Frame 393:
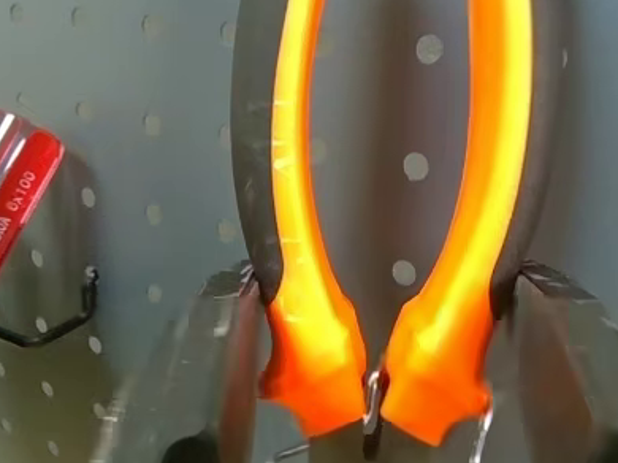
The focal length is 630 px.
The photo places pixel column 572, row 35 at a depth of 0.115m.
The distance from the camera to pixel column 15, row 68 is 0.189m.
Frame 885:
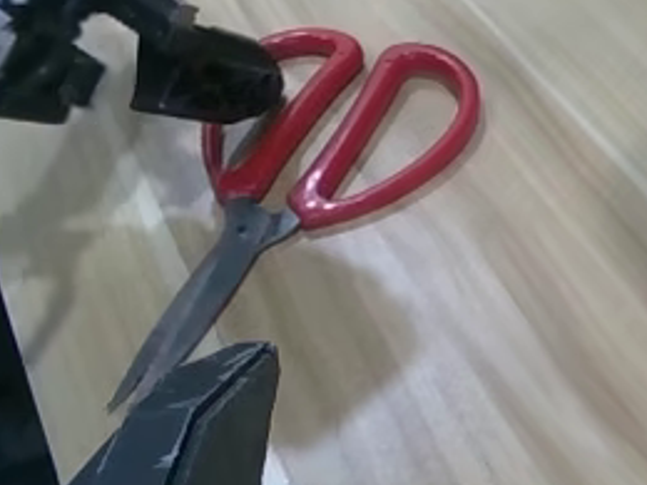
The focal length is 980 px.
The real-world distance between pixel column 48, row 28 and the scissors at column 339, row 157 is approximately 0.097m.
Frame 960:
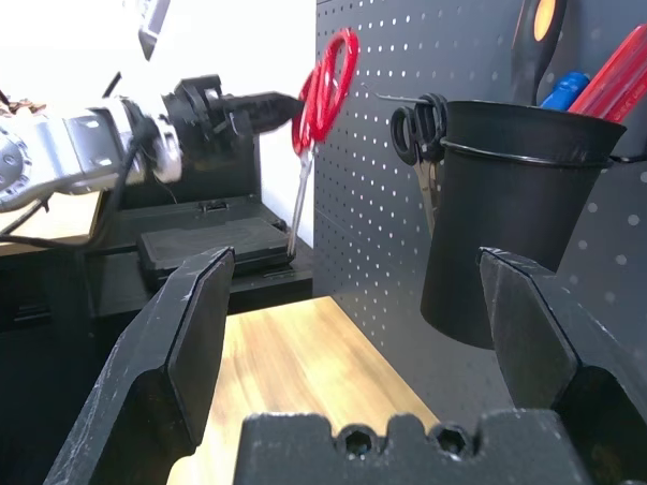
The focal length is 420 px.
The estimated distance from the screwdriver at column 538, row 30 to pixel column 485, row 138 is 0.094m.
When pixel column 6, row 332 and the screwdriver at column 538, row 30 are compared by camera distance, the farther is pixel column 6, row 332.
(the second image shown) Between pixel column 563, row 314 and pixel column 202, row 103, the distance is 0.125m.
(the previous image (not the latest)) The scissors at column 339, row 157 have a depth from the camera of 0.321m.
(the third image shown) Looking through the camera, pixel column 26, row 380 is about 0.737m away.
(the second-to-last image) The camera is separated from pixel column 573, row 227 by 0.290m.
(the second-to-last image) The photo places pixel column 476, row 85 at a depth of 0.332m.
